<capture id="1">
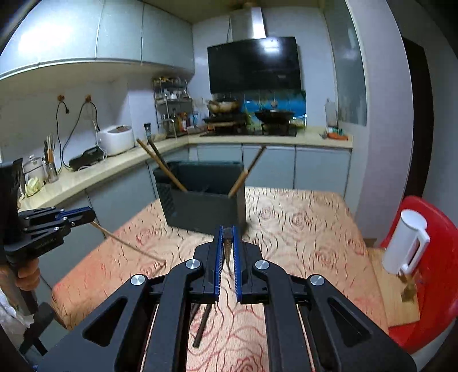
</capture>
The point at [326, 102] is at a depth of 1.267 m.
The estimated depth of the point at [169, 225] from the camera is 0.464 m.
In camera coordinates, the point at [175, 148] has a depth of 1.230 m.
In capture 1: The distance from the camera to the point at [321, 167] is 1.044 m.
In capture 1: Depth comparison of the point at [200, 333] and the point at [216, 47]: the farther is the point at [216, 47].
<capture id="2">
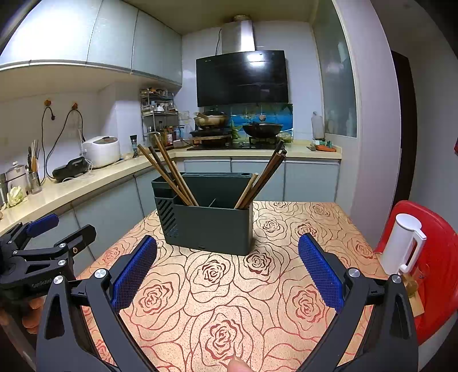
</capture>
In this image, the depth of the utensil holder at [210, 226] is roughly 0.353 m.
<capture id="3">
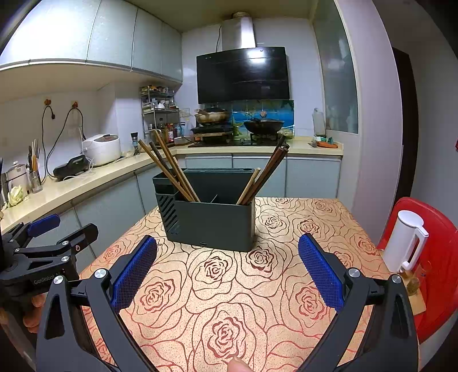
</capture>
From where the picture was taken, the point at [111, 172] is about 0.727 m away.
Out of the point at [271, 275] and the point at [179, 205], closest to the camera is the point at [271, 275].
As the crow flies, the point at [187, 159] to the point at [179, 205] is 0.992 m.
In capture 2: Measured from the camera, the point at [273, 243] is 0.392 m away.
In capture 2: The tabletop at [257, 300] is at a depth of 0.245 m.
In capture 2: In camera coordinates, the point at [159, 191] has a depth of 0.365 m.
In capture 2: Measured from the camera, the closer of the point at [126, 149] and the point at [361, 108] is the point at [361, 108].
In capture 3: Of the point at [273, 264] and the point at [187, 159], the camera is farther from the point at [187, 159].
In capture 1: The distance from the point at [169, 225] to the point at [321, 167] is 0.996 m.
